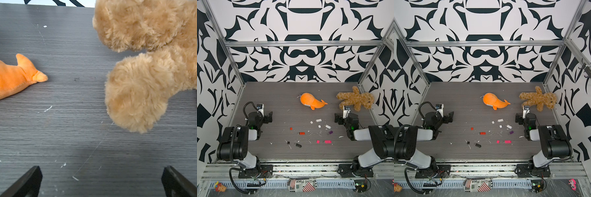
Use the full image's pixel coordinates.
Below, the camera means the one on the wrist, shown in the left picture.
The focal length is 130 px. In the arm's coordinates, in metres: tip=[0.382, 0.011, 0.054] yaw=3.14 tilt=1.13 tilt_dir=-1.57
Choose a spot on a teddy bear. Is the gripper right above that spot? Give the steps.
Teddy bear: at (185, 63)
Spot straight below the gripper: (104, 180)
Offset right in the image ≈ 0.084 m
Offset up in the image ≈ 0.092 m
Image right, in the arm's axes = (cos(yaw), sin(yaw)) = (cos(3.14), sin(3.14)) = (-1.000, 0.002)
Image up, in the arm's axes = (-sin(yaw), cos(yaw)) = (-0.002, -1.000)
Move = offset right * image right + offset up * image up = 0.084 * (-1.000, 0.002) + 0.092 * (-0.002, -1.000) = (-0.084, -0.092) m
Goal = tip + move = (0.382, 0.011) + (-0.084, -0.092) = (0.298, -0.081) m
Distance to move = sqrt((-0.084)^2 + (-0.092)^2) = 0.125 m
Lined up (within 0.02 m)? 0.125 >= 0.02, so no
